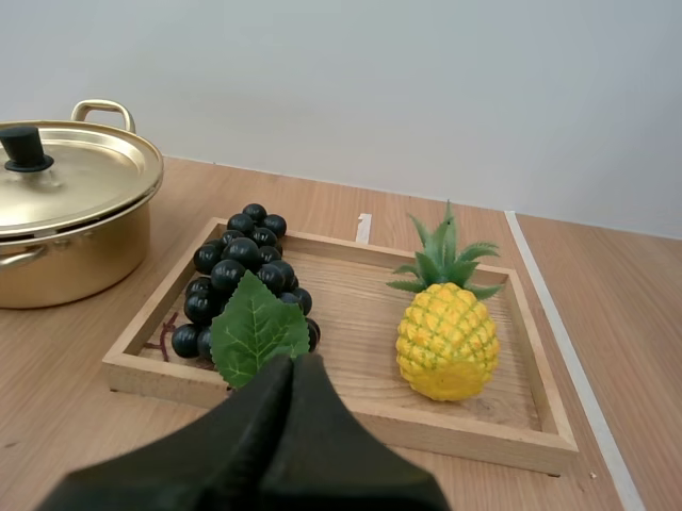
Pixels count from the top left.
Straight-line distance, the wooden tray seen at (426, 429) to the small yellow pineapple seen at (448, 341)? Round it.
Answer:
about 0.05 m
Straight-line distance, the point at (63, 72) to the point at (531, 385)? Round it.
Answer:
about 0.55 m
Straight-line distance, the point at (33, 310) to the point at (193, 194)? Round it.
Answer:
about 0.19 m
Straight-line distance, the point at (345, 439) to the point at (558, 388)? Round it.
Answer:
about 0.26 m
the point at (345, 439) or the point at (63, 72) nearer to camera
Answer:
the point at (345, 439)
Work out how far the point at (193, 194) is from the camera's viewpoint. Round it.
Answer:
about 0.43 m
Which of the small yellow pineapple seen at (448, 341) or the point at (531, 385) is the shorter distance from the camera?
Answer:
the small yellow pineapple seen at (448, 341)
